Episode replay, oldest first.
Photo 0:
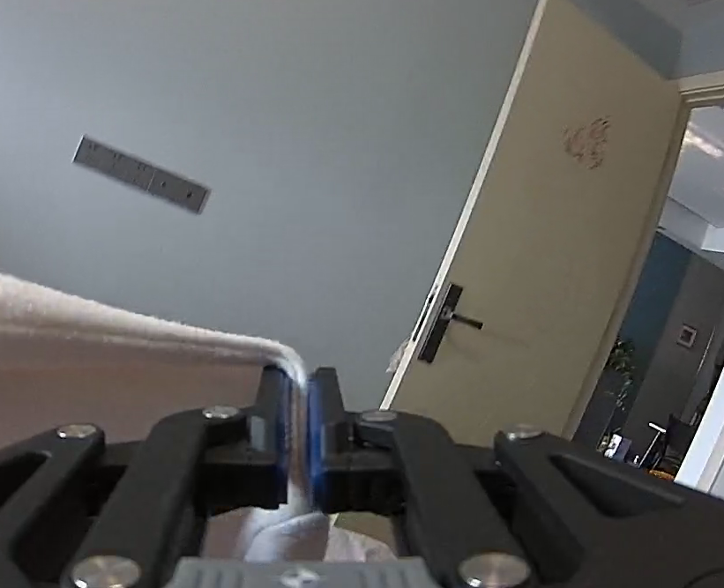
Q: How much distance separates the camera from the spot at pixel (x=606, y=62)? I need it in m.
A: around 2.14 m
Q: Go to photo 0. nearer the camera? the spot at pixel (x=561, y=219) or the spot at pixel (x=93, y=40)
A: the spot at pixel (x=93, y=40)
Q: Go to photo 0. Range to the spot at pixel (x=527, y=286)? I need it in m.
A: around 2.17 m
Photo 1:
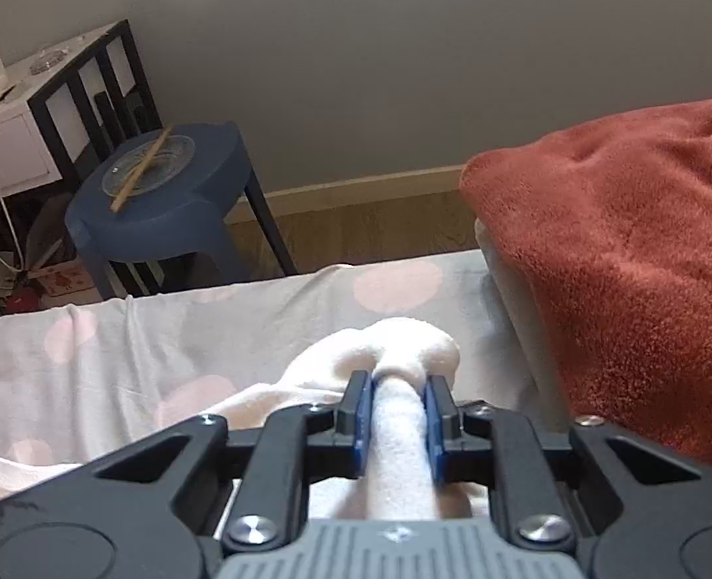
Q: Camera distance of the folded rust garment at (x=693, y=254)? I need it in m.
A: around 0.19 m
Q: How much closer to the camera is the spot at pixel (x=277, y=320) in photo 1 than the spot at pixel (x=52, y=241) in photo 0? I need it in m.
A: 1.50 m
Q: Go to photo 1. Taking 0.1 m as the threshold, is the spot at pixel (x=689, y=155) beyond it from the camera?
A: yes
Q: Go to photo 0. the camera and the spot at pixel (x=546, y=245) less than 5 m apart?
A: yes
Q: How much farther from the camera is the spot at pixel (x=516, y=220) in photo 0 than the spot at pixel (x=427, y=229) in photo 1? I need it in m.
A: 0.87 m
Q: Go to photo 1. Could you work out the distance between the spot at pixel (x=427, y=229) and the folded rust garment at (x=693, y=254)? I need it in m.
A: around 1.05 m
